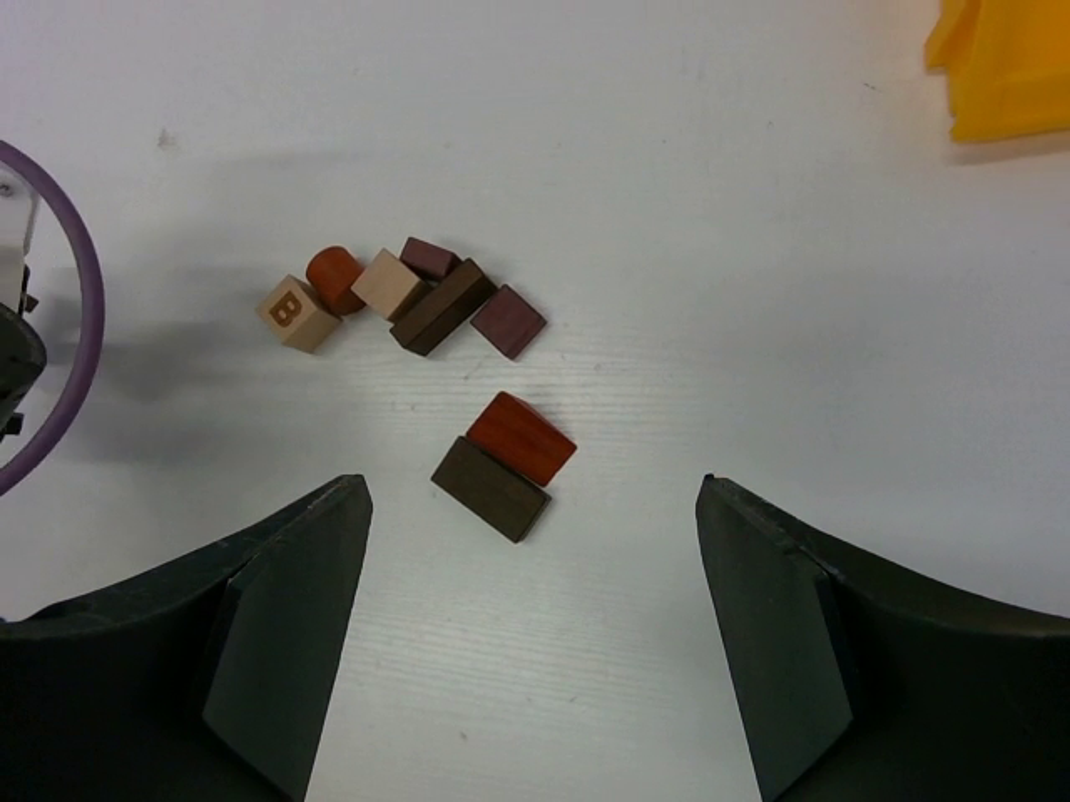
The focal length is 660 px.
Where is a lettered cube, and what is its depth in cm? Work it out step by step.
Position in the image: (303, 311)
Endpoints: (272, 292), (322, 342)
Size in the image = sqrt((322 - 272)**2 + (342 - 292)**2) = 71 px
Physical size ~ 3.9 cm
Depth = focal length * physical size / size in the image = 660 * 3.9 / 71 = 36.3 cm
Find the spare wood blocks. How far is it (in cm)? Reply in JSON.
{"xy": [443, 308], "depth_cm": 34.9}
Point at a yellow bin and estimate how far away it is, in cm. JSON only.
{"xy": [1003, 76], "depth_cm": 28.6}
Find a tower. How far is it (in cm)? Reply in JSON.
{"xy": [505, 463], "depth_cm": 34.7}
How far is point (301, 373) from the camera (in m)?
0.396
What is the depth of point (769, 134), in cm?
34.9
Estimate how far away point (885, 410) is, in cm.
32.2
